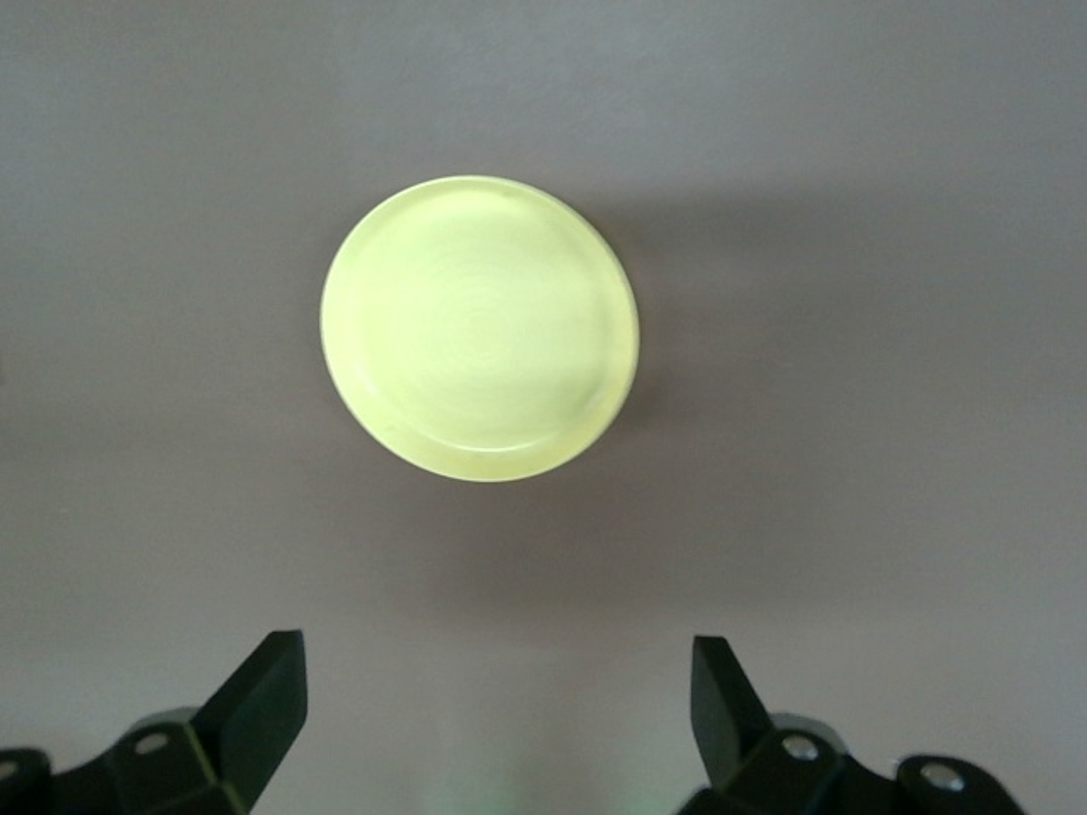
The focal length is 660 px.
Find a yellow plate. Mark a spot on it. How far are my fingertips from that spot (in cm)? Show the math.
Where the fingertips would meet: at (504, 649), depth ≈ 16.4 cm
Yellow plate: at (481, 318), depth ≈ 40.0 cm
Forward = object depth − fingertip depth = 40.0 − 16.4 = 23.6 cm
Right of the fingertips ≈ -2.9 cm
Down from the fingertips ≈ -11.5 cm
Distance = √(forward² + right² + down²) = √(23.6² + (-2.9)² + (-11.5)²) = 26.4 cm
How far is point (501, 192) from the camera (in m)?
0.369
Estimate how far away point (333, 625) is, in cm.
50.3
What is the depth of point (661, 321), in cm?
39.4
